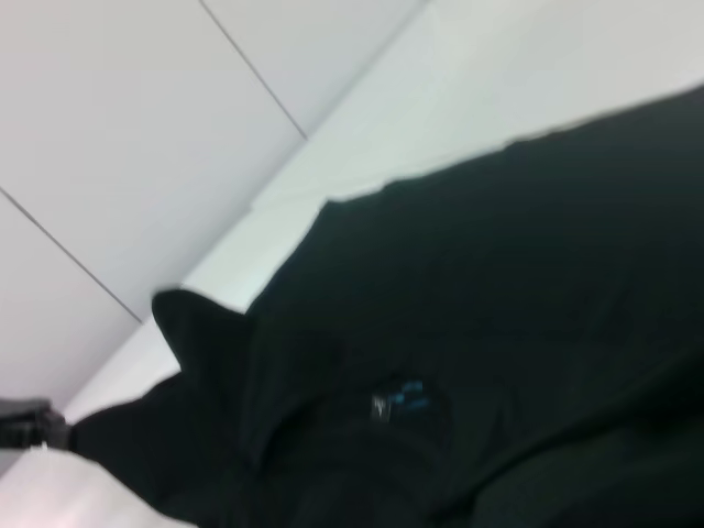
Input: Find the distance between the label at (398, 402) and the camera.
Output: 41.9 cm.
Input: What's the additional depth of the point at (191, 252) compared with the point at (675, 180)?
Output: 59.3 cm.
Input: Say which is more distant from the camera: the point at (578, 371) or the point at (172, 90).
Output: The point at (172, 90).
